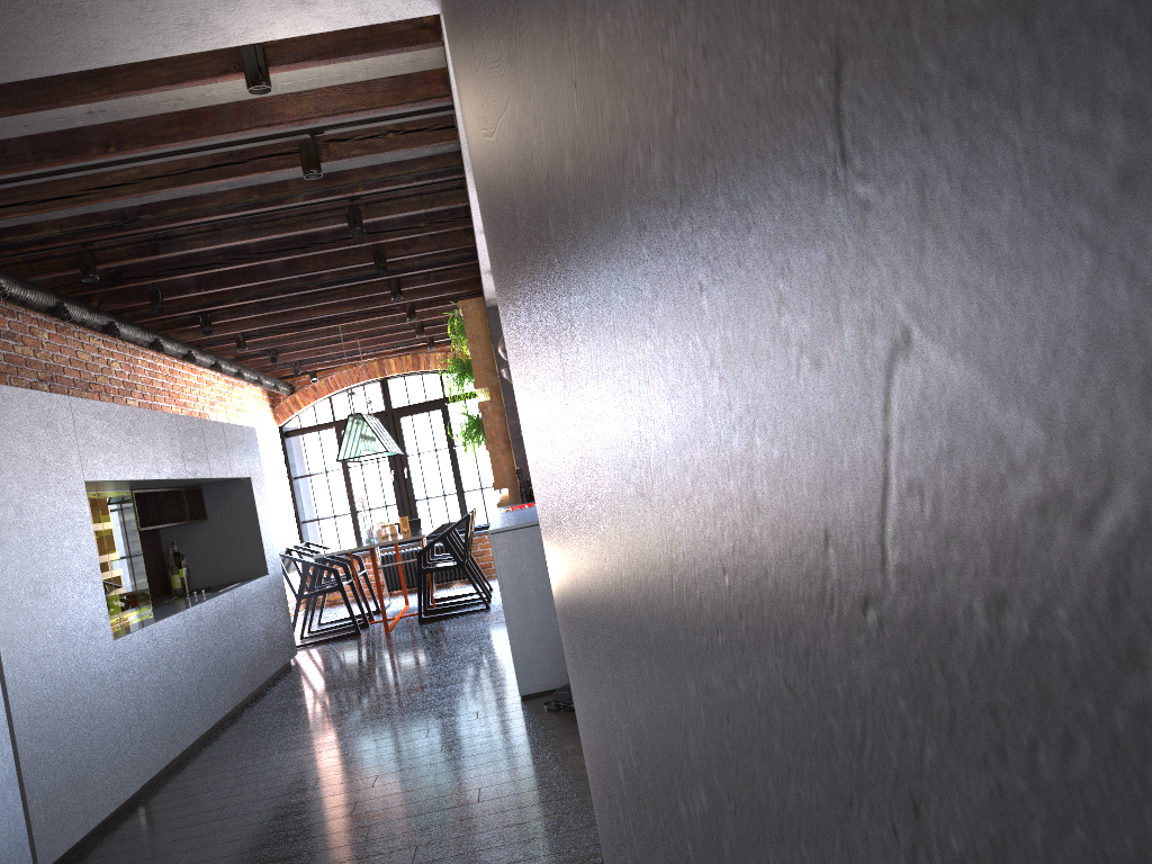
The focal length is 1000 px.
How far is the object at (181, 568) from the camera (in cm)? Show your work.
Opposite edges: (173, 540), (179, 589)
Actual size ~ 34.9 cm
Apparent size = sqrt((179 - 173)**2 + (589 - 540)**2) = 49 px
Distance = focal length * actual size / apparent size = 1000 * 34.9 / 49 = 712.2 cm
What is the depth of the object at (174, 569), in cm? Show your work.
Opposite edges: (172, 542), (181, 595)
Actual size ~ 37.6 cm
Apparent size = sqrt((181 - 172)**2 + (595 - 542)**2) = 54 px
Distance = focal length * actual size / apparent size = 1000 * 37.6 / 54 = 696.3 cm
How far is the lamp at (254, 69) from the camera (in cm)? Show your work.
Opposite edges: (252, 43), (260, 95)
Actual size ~ 17.6 cm
Apparent size = sqrt((260 - 252)**2 + (95 - 43)**2) = 53 px
Distance = focal length * actual size / apparent size = 1000 * 17.6 / 53 = 332.1 cm
